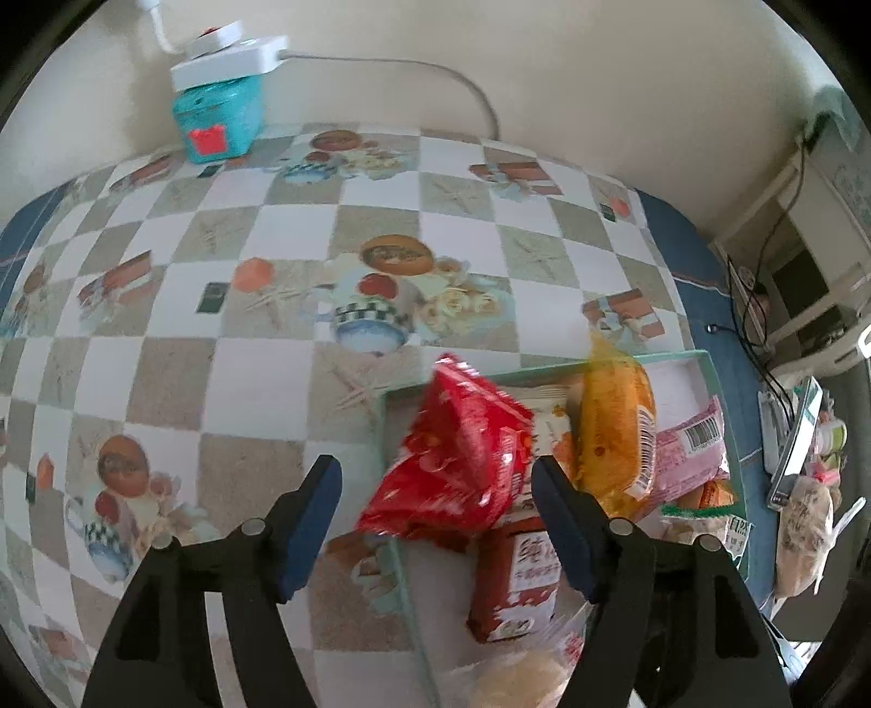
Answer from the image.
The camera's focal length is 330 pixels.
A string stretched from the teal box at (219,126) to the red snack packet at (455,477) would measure 348mm.
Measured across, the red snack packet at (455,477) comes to 56mm.
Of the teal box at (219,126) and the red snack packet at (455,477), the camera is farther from the teal box.
